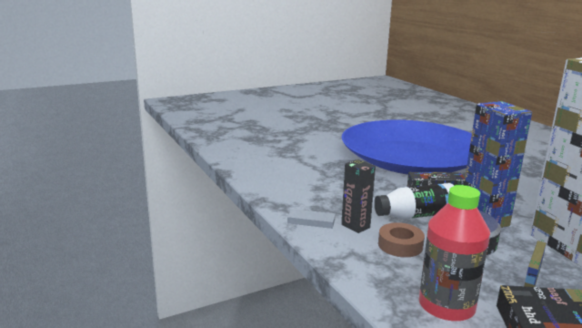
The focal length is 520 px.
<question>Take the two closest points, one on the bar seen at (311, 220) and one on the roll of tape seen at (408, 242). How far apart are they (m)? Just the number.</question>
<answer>0.07</answer>
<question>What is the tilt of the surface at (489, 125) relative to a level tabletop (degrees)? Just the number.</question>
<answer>90</answer>
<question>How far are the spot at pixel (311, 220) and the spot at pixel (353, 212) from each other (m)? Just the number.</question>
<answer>0.06</answer>
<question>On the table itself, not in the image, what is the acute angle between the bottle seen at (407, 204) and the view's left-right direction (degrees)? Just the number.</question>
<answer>15</answer>
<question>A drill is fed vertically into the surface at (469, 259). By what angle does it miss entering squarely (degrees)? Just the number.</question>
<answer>90</answer>
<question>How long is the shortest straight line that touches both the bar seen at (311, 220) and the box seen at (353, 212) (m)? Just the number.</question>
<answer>0.01</answer>
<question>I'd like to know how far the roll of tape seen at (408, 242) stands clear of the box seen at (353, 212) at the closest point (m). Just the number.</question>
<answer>0.03</answer>
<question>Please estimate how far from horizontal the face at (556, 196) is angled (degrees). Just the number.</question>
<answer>90</answer>
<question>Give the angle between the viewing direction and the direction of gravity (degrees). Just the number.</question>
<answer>69</answer>
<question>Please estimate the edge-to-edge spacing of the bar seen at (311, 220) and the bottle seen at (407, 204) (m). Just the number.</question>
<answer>0.06</answer>
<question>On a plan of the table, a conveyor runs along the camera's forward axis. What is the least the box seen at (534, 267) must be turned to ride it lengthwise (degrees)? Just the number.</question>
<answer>31</answer>
